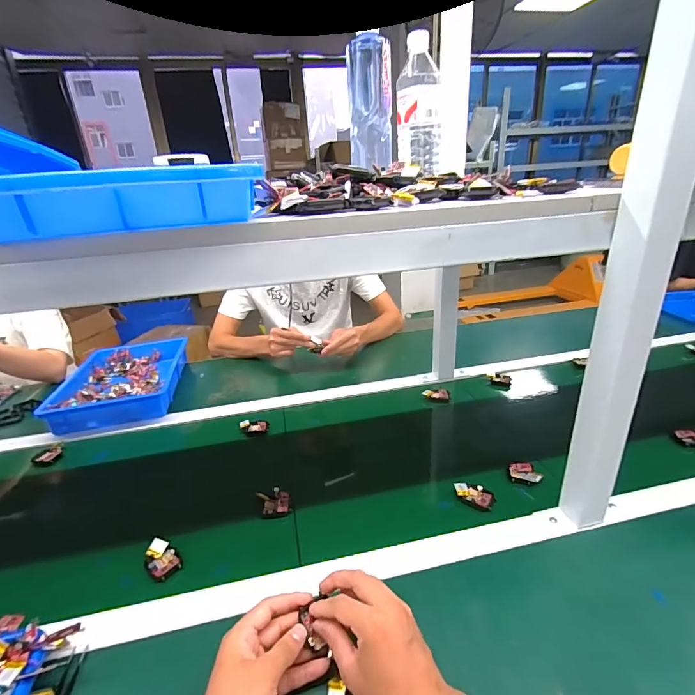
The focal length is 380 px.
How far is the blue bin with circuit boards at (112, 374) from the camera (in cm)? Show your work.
Opposite edges: (35, 410), (177, 387)
True size: about 34.3 cm
Apparent size = sqrt((177 - 35)^2 + (410 - 387)^2) = 144 px
Distance = focal length * true size / apparent size = 380 * 34.3 / 144 = 90.5 cm
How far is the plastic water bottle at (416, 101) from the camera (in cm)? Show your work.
Opposite edges: (424, 28), (424, 175)
True size: about 23.1 cm
Apparent size = 175 - 28 = 147 px
Distance = focal length * true size / apparent size = 380 * 23.1 / 147 = 59.7 cm
